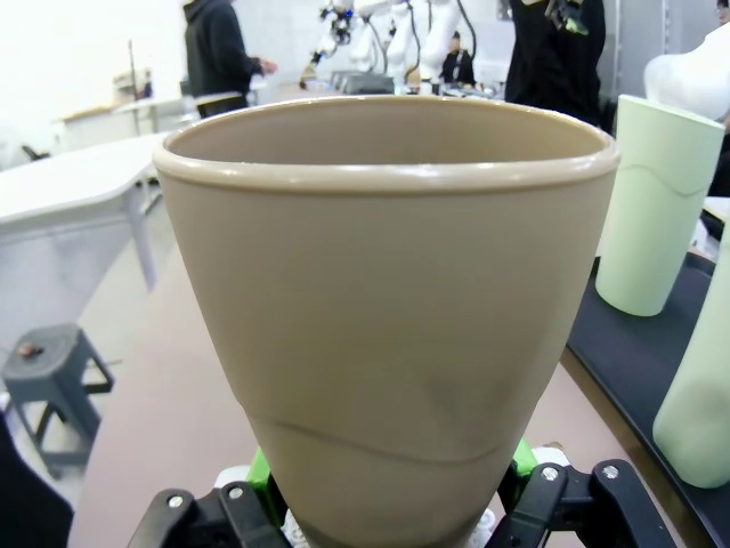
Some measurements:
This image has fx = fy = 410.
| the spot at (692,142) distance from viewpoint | 191 mm. |
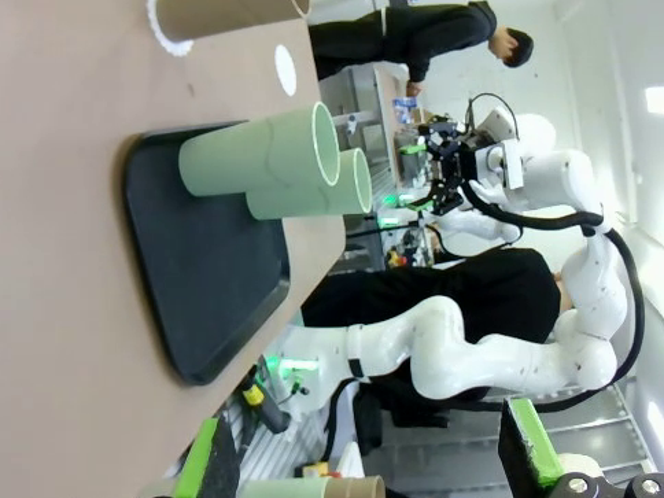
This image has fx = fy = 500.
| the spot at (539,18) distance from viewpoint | 4463 mm. |
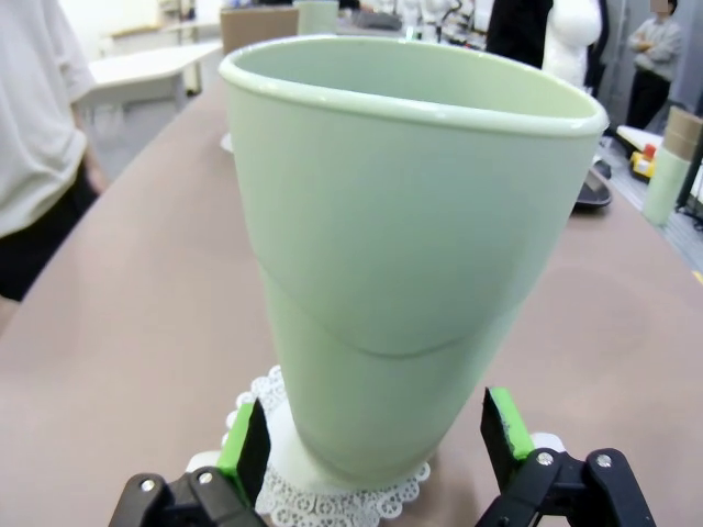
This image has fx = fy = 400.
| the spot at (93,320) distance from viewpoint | 223 mm. |
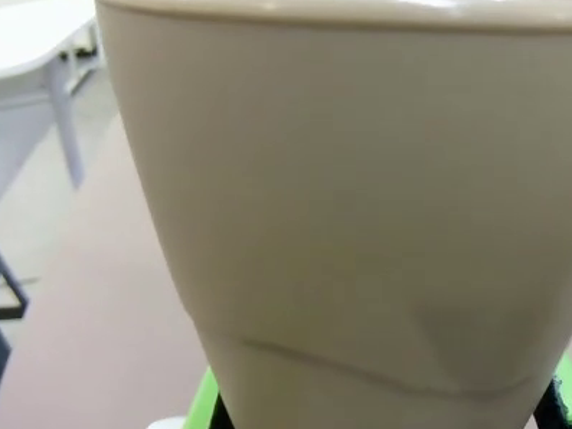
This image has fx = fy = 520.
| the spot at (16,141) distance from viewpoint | 2553 mm. |
